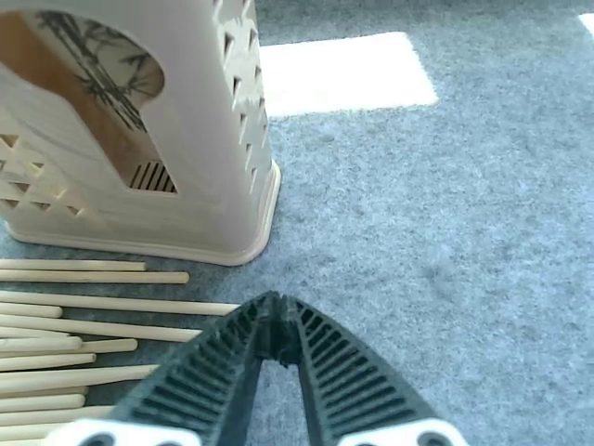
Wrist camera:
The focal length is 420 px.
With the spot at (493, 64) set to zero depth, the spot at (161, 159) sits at -5.8 in.
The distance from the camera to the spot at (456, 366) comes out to 7.3 in.
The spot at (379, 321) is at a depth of 7.7 in.
